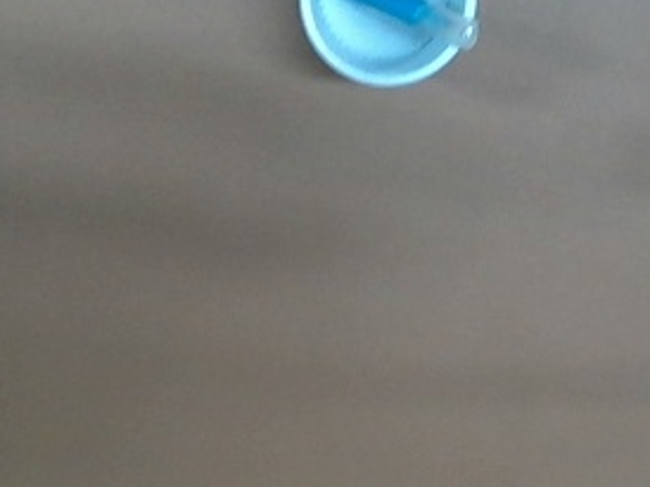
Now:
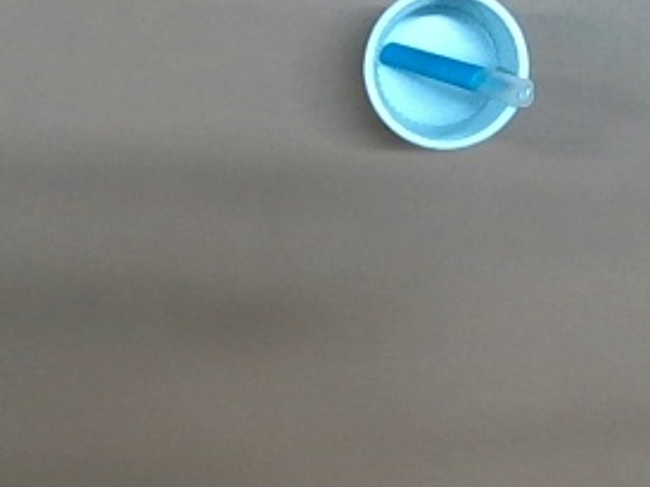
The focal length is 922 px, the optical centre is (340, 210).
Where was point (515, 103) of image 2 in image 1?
[458, 43]
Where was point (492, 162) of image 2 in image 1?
[429, 103]
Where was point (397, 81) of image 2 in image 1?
[339, 7]
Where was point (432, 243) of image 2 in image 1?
[362, 181]
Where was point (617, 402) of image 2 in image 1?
[536, 359]
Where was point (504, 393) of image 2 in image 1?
[422, 340]
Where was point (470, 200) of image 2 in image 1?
[406, 140]
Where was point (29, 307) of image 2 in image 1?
out of view
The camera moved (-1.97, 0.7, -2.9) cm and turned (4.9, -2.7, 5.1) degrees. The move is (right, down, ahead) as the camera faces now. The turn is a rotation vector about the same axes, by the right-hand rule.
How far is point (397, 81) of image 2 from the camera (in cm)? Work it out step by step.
Match in image 1: (339, 7)
Lens distortion: small
Corrected for the turn = (339, 7) rotated by (-4.9, 2.7, -5.1) degrees = (368, 87)
Shift in x = 368 - 397 = -29 px
Pixels from centre = 368 - 340 = 28 px
Depth = (focal length * move right - pixels from centre * move ahead) / shift = (922 * (-1.97) - 28 * (-2.9)) / (-29) = (-1816.34 - (-81.2)) / (-29) = -1735.14 / (-29) = 59.8 cm
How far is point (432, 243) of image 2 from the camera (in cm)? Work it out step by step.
Match in image 1: (362, 181)
Lens distortion: small
Corrected for the turn = (362, 181) rotated by (-4.9, 2.7, -5.1) degrees = (406, 256)
Shift in x = 406 - 432 = -26 px
Pixels from centre = 406 - 340 = 66 px
Depth = (focal length * move right - pixels from centre * move ahead) / shift = (922 * (-1.97) - 66 * (-2.9)) / (-26) = (-1816.34 - (-191.4)) / (-26) = -1624.94 / (-26) = 62.5 cm
